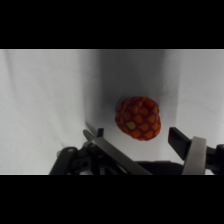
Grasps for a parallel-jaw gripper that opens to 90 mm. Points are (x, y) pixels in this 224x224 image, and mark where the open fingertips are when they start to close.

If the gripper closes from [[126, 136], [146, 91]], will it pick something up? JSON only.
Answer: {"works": true}

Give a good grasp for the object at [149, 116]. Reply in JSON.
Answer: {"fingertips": [[117, 134], [157, 96]]}

